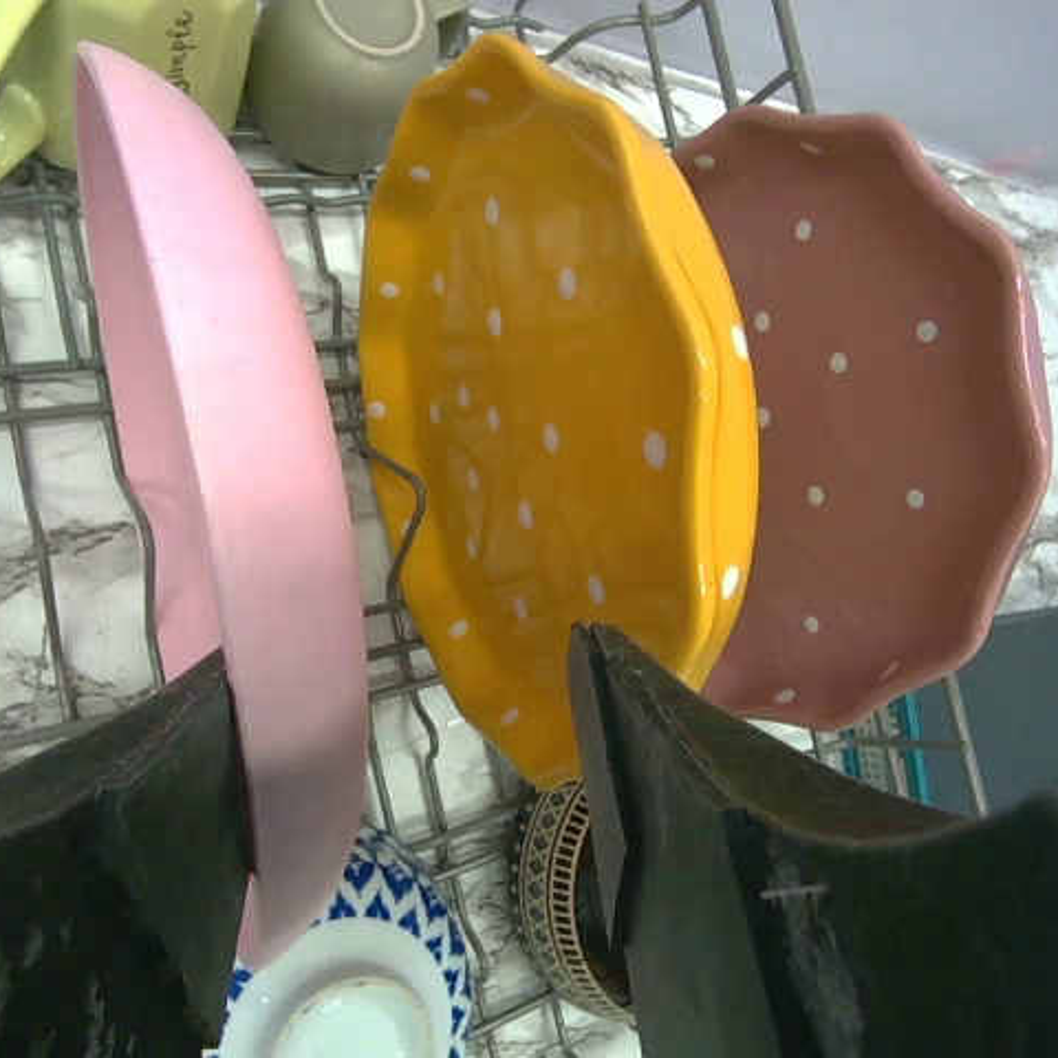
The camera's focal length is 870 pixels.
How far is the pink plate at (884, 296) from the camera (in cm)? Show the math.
Actual size ≈ 16.2 cm
Edge pixels: (853, 116), (884, 702)
Size in the image = sqrt((884 - 853)^2 + (702 - 116)^2) = 587 px
Depth = focal length * actual size / size in the image = 870 * 16.2 / 587 = 24.0 cm
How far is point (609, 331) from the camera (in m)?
0.196
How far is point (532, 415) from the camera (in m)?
0.239
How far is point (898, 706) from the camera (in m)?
0.386
